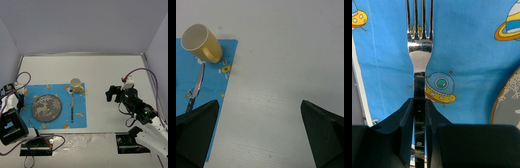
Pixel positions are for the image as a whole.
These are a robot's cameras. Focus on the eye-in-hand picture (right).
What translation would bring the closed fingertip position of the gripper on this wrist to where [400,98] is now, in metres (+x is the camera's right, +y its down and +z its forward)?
(-0.031, 0.001, 0.035)

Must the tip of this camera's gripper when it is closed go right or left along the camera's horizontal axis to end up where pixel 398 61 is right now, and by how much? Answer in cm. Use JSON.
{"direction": "left", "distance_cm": 2.6}

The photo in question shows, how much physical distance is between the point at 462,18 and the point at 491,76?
6.6 centimetres

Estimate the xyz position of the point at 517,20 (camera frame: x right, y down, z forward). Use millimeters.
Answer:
(71, -55, 125)

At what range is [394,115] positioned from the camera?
0.308 feet

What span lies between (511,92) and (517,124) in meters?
0.05

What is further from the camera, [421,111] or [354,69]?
[354,69]

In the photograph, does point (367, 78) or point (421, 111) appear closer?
point (421, 111)

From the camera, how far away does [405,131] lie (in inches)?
3.30

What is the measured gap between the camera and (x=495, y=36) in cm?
13.2

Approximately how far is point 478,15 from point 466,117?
118 millimetres

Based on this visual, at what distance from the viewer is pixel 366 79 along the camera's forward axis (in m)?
0.18

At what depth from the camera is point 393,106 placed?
0.19 metres

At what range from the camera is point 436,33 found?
0.14 m

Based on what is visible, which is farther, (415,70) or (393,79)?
(393,79)

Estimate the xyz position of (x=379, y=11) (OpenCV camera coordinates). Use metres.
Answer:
(-0.059, -0.075, 0.138)

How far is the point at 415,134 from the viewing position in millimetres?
128

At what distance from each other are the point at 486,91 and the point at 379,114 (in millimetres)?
158

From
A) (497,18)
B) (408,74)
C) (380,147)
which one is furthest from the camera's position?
(408,74)

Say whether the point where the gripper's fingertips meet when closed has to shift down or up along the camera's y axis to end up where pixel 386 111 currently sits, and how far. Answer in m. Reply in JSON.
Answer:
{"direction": "down", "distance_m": 0.022}

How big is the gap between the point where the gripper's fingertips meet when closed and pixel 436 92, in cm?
2.5

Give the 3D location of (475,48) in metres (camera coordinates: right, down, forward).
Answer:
(0.039, -0.035, 0.140)

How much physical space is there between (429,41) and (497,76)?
81 millimetres

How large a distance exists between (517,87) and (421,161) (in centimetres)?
12.0

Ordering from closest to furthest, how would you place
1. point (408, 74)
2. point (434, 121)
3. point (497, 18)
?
point (434, 121), point (497, 18), point (408, 74)

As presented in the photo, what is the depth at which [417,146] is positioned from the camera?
0.13m

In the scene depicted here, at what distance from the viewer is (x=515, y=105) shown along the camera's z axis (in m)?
0.15
